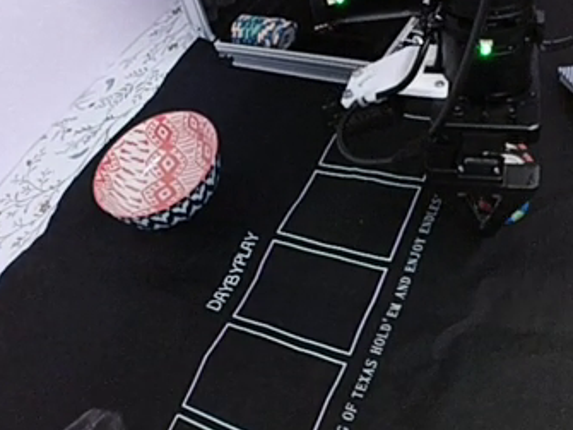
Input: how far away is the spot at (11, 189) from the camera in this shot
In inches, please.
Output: 24.4 in.
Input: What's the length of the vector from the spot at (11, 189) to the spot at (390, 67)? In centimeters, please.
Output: 46.6 cm.
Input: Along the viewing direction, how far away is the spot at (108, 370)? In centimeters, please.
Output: 42.8 cm.
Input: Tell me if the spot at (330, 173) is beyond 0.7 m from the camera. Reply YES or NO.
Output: NO.
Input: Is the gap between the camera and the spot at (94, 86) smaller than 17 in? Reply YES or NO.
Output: NO.
